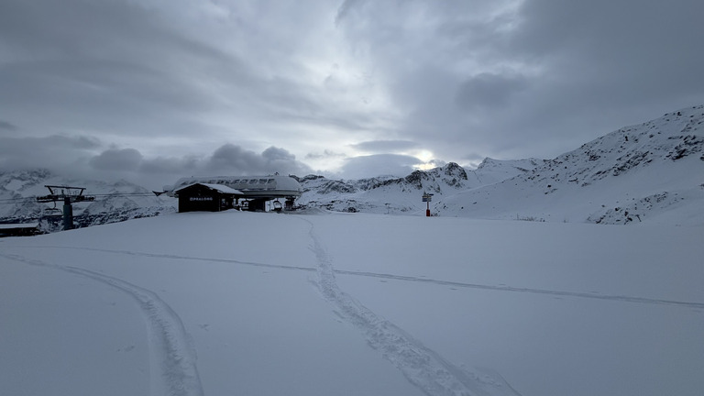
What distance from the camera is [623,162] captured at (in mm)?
33750

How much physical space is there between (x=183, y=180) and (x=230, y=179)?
6531 mm

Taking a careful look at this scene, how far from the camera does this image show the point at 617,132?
4184cm

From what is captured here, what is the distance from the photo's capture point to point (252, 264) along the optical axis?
9.54m

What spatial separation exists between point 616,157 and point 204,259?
47.0m

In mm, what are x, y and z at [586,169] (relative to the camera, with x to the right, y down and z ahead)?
(31214, -3848, 38312)

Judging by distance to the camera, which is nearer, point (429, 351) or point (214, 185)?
point (429, 351)

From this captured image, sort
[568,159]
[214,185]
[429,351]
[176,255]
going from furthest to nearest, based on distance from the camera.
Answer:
1. [568,159]
2. [214,185]
3. [176,255]
4. [429,351]

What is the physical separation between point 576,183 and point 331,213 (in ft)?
103

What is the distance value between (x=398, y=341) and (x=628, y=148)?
1851 inches

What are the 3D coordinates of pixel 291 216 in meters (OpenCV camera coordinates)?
(-6.02, 1.85, 28.38)

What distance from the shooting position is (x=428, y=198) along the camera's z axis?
101 ft

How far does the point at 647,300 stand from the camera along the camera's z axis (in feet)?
18.2

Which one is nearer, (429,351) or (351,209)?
(429,351)

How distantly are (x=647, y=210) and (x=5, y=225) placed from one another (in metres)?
64.0

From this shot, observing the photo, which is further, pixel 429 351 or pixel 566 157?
pixel 566 157

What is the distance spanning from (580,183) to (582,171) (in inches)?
143

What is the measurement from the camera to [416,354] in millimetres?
3996

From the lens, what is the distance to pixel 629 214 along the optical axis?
2109cm

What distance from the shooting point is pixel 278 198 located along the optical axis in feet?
127

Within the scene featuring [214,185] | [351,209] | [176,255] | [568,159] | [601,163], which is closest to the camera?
[176,255]

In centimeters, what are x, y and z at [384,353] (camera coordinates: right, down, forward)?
(46, 219, 405)

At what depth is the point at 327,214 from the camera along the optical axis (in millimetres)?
32938
